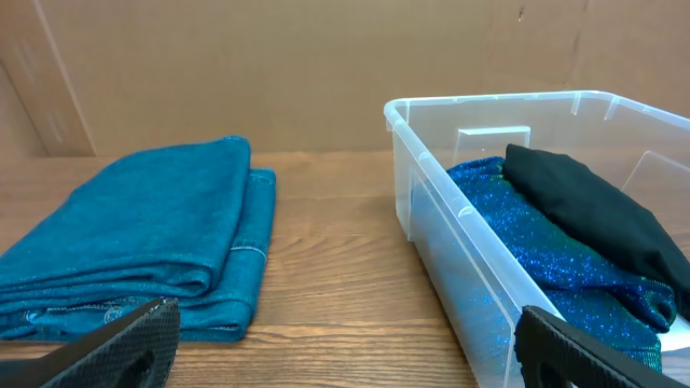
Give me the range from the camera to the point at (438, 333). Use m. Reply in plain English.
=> The point at (438, 333) has a depth from the camera of 0.286 m.
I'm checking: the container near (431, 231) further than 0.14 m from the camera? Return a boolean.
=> true
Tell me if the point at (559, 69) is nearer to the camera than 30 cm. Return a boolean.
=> false
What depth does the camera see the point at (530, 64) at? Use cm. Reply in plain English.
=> The depth of the point at (530, 64) is 55.1 cm.
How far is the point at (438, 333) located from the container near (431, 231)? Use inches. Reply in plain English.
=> Measured point to point, the point at (438, 333) and the container near (431, 231) are 3.3 in apart.
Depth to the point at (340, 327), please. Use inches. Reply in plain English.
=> Seen from the camera, the point at (340, 327) lies at a depth of 11.5 in.
